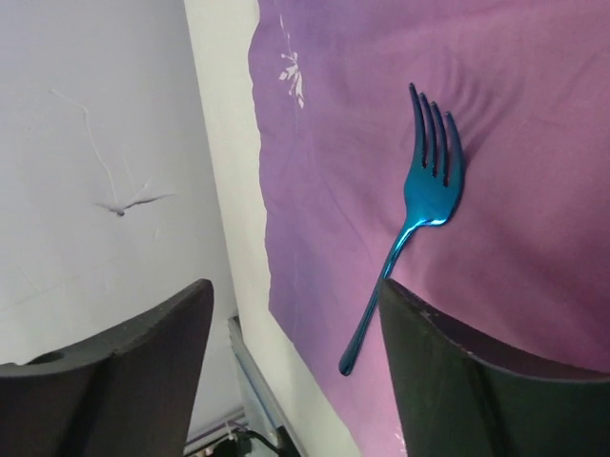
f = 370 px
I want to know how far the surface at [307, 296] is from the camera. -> About 27.2 cm
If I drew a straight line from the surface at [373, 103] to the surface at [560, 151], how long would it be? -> About 7.0 cm
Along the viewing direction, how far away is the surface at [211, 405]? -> About 76.9 cm
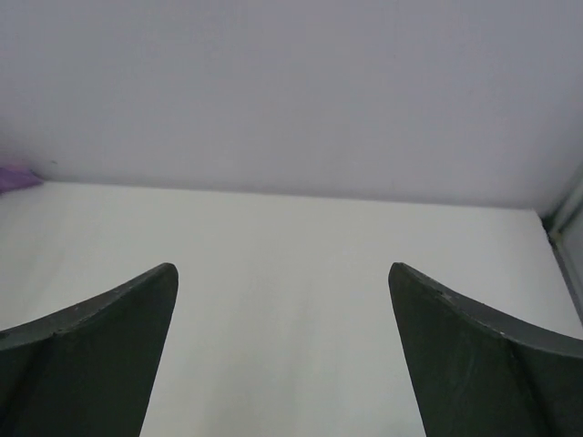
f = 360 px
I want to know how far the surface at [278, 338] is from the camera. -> About 43.5 cm
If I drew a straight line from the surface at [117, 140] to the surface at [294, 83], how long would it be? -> About 30.8 cm
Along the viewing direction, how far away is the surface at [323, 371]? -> About 40.6 cm
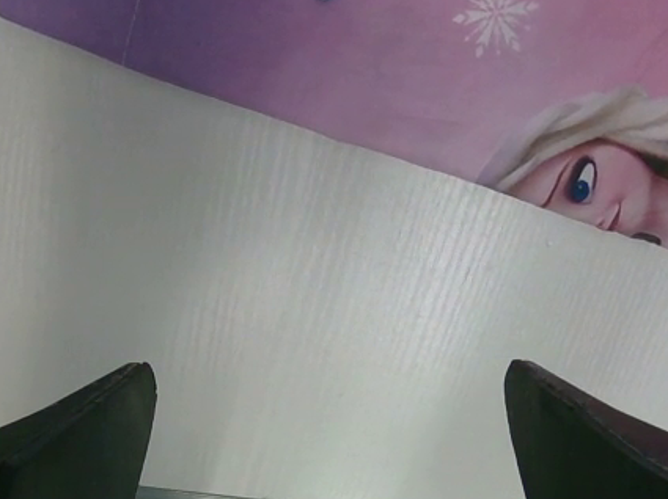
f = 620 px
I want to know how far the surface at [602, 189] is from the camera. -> About 28.5 cm
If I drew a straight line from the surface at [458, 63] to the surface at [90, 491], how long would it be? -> About 21.8 cm
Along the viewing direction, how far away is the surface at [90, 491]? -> About 10.7 cm
